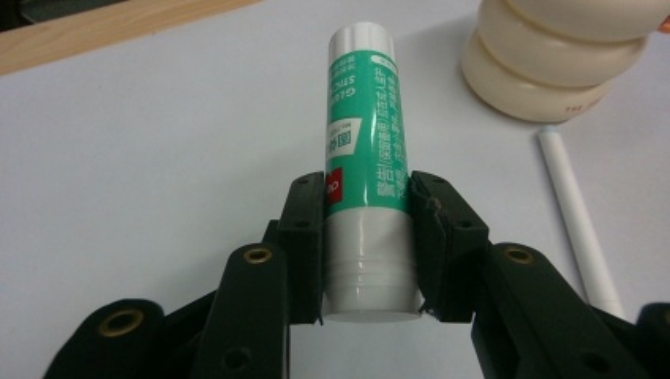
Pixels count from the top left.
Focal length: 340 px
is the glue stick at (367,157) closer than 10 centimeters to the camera yes
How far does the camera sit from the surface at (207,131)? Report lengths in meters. roughly 0.233 meters
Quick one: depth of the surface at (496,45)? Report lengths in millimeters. roughly 218 millimeters
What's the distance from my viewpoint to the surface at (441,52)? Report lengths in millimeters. roughly 286 millimeters
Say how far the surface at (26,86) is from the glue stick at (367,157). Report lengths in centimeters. roughly 29.6 centimeters
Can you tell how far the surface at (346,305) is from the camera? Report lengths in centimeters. roughly 7.5 centimeters
